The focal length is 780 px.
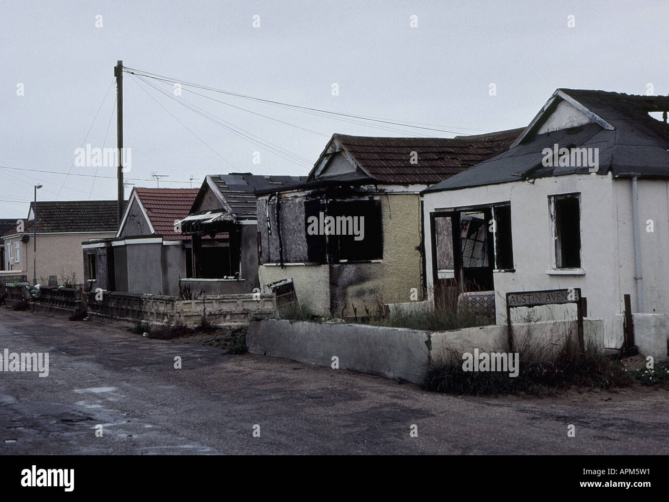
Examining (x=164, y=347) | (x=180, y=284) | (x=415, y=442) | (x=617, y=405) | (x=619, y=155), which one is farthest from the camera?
(x=180, y=284)

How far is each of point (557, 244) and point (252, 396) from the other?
5.66 m

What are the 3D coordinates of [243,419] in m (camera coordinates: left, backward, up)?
(0.99, -8.43, -1.82)

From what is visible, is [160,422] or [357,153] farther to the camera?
[357,153]

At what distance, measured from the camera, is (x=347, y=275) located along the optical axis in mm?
17078

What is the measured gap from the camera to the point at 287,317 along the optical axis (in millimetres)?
14009

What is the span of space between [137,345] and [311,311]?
3844 millimetres

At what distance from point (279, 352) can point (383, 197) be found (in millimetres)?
5525

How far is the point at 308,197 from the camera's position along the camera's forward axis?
17.4 meters

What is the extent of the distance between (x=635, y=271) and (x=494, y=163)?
448cm

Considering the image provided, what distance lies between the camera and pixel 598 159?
38.7 ft

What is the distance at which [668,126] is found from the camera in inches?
538

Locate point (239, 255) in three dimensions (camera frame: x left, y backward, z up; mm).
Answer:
(2864, -23442, -150)

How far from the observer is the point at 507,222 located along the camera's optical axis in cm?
1431

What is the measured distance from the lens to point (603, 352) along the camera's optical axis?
1028 cm

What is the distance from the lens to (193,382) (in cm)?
1121

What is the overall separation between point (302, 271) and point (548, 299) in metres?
8.46

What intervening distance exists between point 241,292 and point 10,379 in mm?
11633

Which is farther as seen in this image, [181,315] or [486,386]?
[181,315]

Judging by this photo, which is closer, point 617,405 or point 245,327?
point 617,405

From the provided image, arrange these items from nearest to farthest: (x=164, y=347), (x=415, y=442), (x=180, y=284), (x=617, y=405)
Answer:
(x=415, y=442), (x=617, y=405), (x=164, y=347), (x=180, y=284)

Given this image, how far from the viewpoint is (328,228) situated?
668 inches

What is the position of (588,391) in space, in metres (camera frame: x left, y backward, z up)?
(-3.10, -9.46, -1.72)
